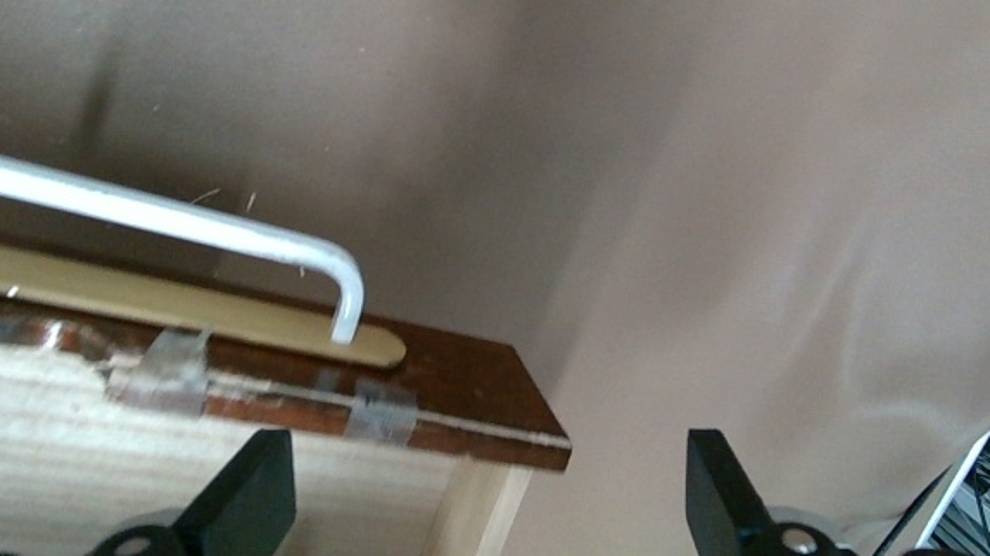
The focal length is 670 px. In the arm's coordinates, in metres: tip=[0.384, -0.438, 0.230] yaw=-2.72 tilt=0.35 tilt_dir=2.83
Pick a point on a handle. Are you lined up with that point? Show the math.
Handle: at (2, 176)
Spot straight below the gripper: (402, 185)
Offset right in the picture ≈ -0.127 m
Offset up in the picture ≈ 0.058 m
Picture right, in the arm's axes = (cos(yaw), sin(yaw)) = (cos(-2.72), sin(-2.72)) = (-0.912, -0.409)
Picture up, in the arm's axes = (-sin(yaw), cos(yaw)) = (0.409, -0.912)
Move = offset right × picture right + offset up × picture up = -0.127 × (-0.912, -0.409) + 0.058 × (0.409, -0.912) = (0.140, -0.001) m
Goal = tip + move = (0.384, -0.438) + (0.140, -0.001) = (0.524, -0.439) m
Distance to move = √(0.140² + (-0.001)²) = 0.140 m
Lined up (within 0.02 m)? 0.140 ≥ 0.02, so no
